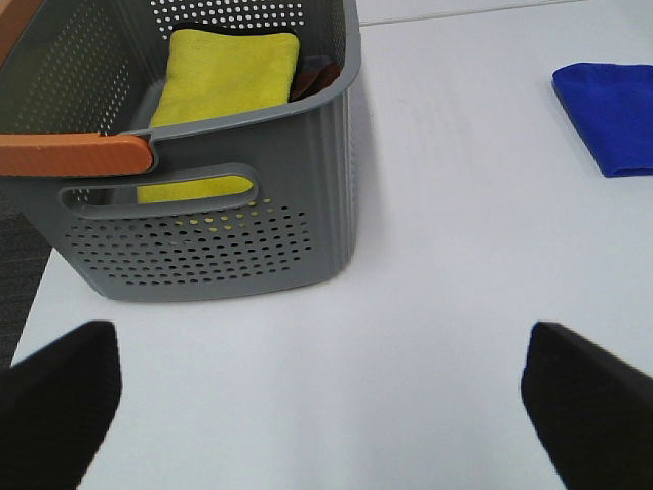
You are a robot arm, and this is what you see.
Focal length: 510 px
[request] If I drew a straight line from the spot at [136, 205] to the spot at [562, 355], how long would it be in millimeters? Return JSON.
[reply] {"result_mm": 269}
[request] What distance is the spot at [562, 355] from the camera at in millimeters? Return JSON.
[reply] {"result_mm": 106}
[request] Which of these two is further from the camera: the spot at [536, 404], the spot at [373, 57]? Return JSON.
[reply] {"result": "spot at [373, 57]"}
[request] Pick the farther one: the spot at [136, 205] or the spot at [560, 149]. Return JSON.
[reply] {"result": "spot at [560, 149]"}
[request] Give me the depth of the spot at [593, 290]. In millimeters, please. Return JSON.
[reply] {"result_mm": 389}
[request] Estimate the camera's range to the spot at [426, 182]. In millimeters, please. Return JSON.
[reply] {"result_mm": 469}
